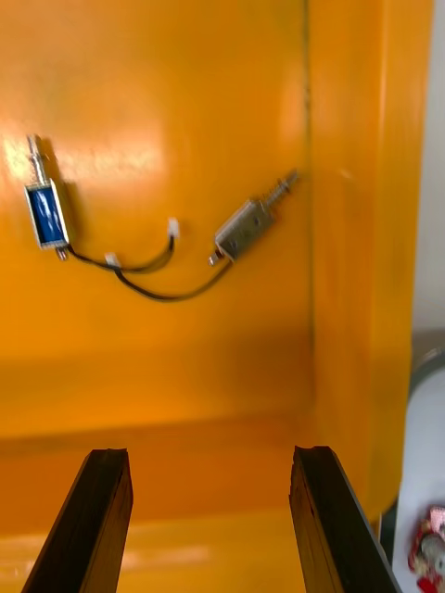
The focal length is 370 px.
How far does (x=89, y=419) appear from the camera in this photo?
0.22 m

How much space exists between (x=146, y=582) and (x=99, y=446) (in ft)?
0.44

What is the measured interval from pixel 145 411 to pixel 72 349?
5.8 cm

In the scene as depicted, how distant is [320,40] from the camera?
0.15 meters

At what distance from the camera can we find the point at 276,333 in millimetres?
211

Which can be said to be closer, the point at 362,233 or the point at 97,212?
the point at 362,233

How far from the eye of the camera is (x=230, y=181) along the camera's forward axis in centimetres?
18.5

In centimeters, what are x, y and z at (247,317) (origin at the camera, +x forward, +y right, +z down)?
(20.7, 1.9, 1.7)

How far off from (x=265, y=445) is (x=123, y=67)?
20.8 centimetres

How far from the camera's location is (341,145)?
0.15 meters

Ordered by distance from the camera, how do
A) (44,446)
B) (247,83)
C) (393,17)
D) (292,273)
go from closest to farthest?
(393,17) → (247,83) → (292,273) → (44,446)

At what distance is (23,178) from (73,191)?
0.083 ft

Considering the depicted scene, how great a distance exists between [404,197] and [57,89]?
160 mm

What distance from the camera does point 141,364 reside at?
0.21 metres

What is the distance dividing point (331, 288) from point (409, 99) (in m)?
0.09

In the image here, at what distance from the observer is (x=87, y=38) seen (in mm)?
164

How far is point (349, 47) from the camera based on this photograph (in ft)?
0.42

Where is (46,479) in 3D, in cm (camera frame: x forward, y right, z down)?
(19.7, -9.1, 10.5)

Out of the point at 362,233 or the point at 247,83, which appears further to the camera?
the point at 247,83

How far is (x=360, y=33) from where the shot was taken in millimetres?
121

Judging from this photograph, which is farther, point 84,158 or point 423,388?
point 423,388

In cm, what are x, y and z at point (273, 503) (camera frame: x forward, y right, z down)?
(17.0, 2.8, 10.2)

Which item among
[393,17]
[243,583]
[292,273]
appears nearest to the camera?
[393,17]
